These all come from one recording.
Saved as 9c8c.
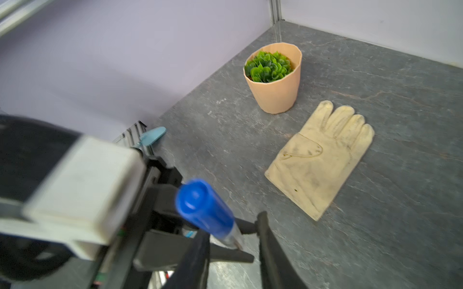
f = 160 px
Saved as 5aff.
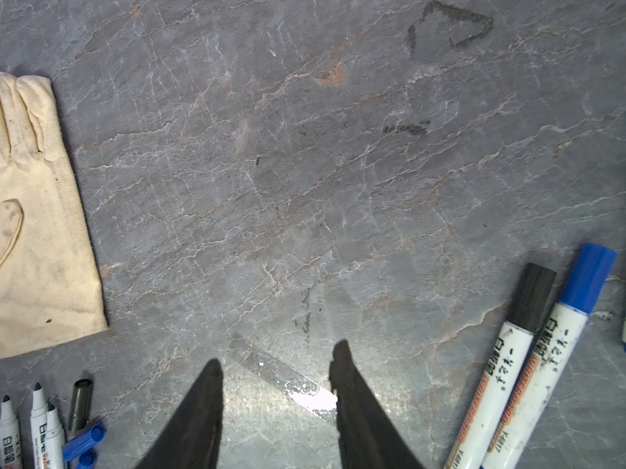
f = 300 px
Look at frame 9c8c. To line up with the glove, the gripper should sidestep right.
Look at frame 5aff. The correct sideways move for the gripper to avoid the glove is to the right.
